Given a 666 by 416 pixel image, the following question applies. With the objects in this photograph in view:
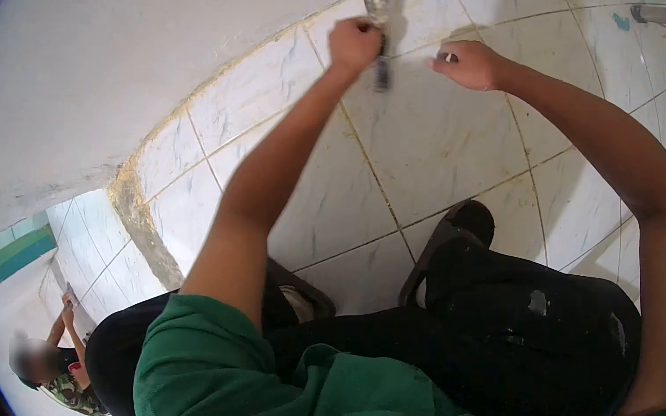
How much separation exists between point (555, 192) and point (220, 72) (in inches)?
29.25

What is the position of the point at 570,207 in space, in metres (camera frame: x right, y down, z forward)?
(0.531, 0.009, 0.435)

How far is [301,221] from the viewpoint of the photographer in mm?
525

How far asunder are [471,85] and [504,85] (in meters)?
0.042

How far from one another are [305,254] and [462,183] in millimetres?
340

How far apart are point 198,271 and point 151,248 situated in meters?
0.534

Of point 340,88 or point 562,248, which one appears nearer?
point 340,88

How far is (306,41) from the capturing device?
0.421 metres

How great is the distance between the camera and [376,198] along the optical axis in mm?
492

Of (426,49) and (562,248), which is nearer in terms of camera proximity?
(426,49)

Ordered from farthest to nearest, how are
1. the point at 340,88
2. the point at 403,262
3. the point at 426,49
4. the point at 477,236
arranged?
the point at 403,262, the point at 477,236, the point at 426,49, the point at 340,88

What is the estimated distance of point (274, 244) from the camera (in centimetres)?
54.9

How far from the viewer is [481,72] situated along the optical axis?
0.852ft

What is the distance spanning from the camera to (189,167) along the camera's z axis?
1.713 ft

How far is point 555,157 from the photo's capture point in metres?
0.415

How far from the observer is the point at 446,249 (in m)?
0.471

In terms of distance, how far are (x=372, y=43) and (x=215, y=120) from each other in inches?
13.39

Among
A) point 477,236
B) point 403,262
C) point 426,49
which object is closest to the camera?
point 426,49

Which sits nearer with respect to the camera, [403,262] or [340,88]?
[340,88]

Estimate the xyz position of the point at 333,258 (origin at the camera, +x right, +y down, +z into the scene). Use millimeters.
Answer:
(0, 102, 542)

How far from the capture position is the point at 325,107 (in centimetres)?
32.2

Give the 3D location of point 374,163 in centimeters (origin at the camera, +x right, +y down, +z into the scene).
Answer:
(7.3, -8.0, 47.2)

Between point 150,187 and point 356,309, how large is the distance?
1.857ft
